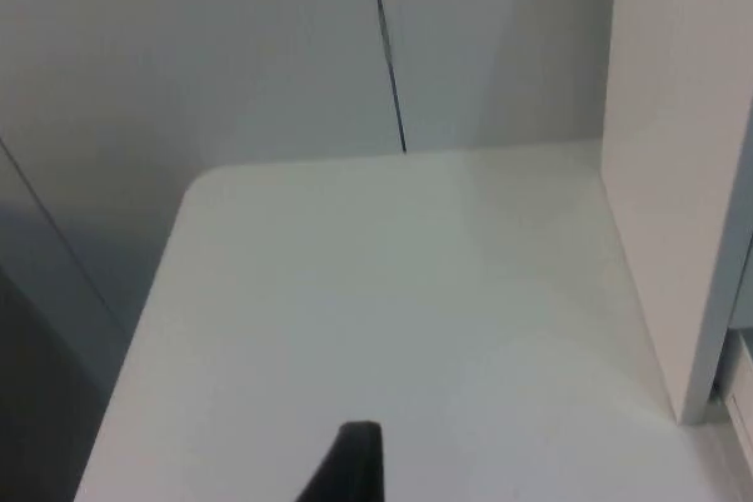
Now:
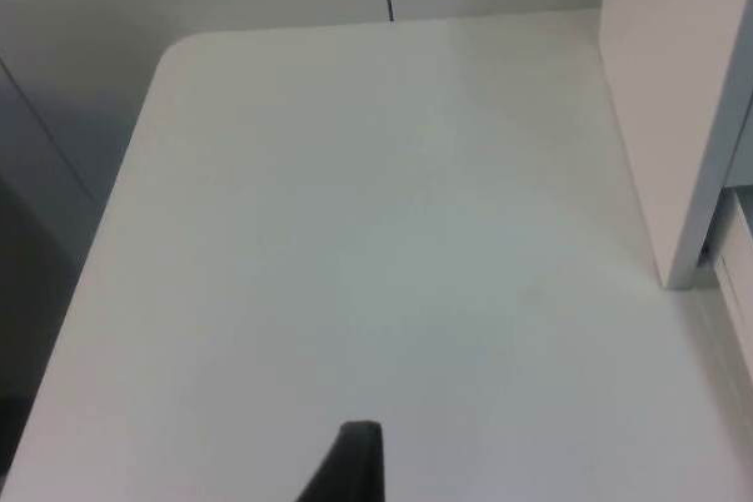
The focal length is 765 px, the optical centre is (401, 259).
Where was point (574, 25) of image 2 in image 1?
[579, 156]
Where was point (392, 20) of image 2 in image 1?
[404, 151]
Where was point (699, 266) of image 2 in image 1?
[711, 401]
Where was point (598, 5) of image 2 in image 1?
[601, 137]
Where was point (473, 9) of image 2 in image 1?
[482, 141]
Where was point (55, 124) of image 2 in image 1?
[80, 247]
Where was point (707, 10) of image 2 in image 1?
[703, 166]
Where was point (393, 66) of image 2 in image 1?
[406, 195]
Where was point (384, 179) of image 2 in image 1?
[397, 307]
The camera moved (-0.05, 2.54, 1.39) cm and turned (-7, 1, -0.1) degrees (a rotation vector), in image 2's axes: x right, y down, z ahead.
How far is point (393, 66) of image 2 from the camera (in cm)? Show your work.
Match in image 1: (406, 195)
Lens distortion: small
With the camera's turn undone = (406, 195) rotated by (7, -1, 0.1) degrees = (393, 99)
Parallax in y = 99 - 66 = 33 px
Pixels from centre = 99 - 259 = -160 px
Depth = (focal length * move down - pixels from centre * move ahead) / parallax = (765 * 2.54 - (-160) * 1.39) / 33 = (1943.1 - (-222.4)) / 33 = 2165.5 / 33 = 65.6 cm
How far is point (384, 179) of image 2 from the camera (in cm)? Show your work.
Match in image 1: (397, 307)
Lens distortion: small
With the camera's turn undone = (397, 307) rotated by (7, -1, 0.1) degrees = (384, 213)
Parallax in y = 213 - 179 = 34 px
Pixels from centre = 213 - 259 = -46 px
Depth = (focal length * move down - pixels from centre * move ahead) / parallax = (765 * 2.54 - (-46) * 1.39) / 34 = (1943.1 - (-63.94)) / 34 = 2007.04 / 34 = 59.0 cm
